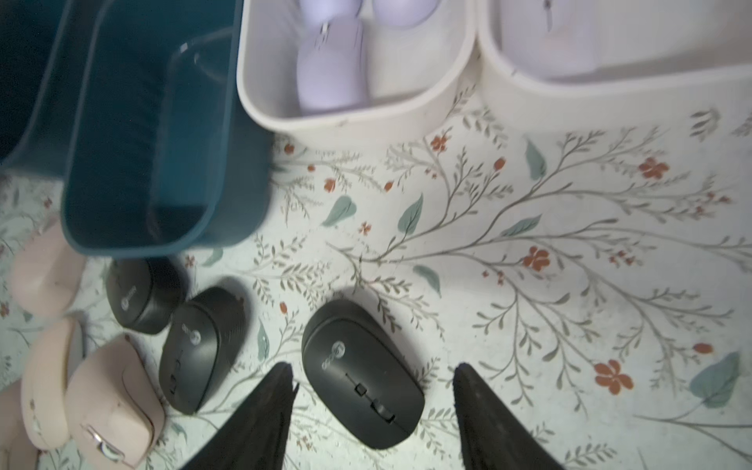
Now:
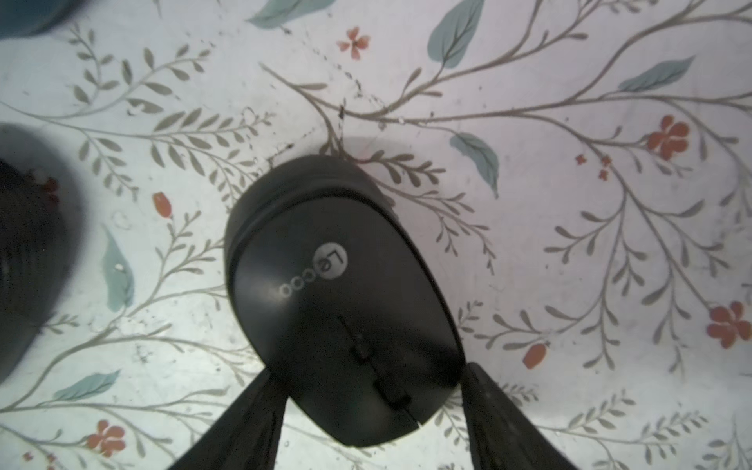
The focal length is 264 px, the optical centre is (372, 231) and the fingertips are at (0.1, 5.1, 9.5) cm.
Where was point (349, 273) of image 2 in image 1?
[346, 354]
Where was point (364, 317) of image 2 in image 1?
[358, 374]
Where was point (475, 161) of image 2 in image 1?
[426, 278]
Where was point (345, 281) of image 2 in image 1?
[345, 357]
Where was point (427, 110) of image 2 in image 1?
[400, 255]
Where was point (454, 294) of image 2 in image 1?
[423, 353]
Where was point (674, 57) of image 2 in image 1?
[529, 216]
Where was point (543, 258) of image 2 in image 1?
[472, 331]
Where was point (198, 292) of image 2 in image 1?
[296, 351]
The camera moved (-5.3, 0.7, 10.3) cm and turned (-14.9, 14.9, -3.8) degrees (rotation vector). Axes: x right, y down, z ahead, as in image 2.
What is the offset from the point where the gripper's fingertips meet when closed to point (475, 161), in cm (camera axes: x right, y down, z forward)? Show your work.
In image 1: (426, 278)
Lens distortion: small
Corrected for the turn = (426, 278) rotated by (14.9, -14.9, 3.8) degrees = (355, 209)
Shift in x = 355 - 475 = -120 px
Pixels from centre = 355 - 372 = -17 px
Depth = (focal length × move right - pixels from centre × move ahead) / shift = (264 × (-5.3) - (-17) × 10.3) / (-120) = (-1399.2 - (-175.1)) / (-120) = -1224.1 / (-120) = 10.2 cm
Right of the camera ≈ 4.0 cm
Down from the camera ≈ -2.5 cm
Offset = (right, down, depth) - fingertips = (4.0, -2.5, 10.2) - (0.1, 5.1, 9.5) = (3.9, -7.6, 0.7) cm
Between the fingers? no
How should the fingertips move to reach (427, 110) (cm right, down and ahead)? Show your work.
In image 1: (400, 255)
Lens distortion: small
Corrected for the turn = (400, 255) rotated by (14.9, -14.9, 3.8) degrees = (331, 185)
Shift in x = 331 - 427 = -96 px
Pixels from centre = 331 - 372 = -41 px
Depth = (focal length × move right - pixels from centre × move ahead) / shift = (264 × (-5.3) - (-41) × 10.3) / (-96) = (-1399.2 - (-422.3)) / (-96) = -976.9 / (-96) = 10.2 cm
Right of the camera ≈ 2.1 cm
Down from the camera ≈ -4.3 cm
Offset = (right, down, depth) - fingertips = (2.1, -4.3, 10.2) - (0.1, 5.1, 9.5) = (2.0, -9.4, 0.7) cm
Between the fingers? no
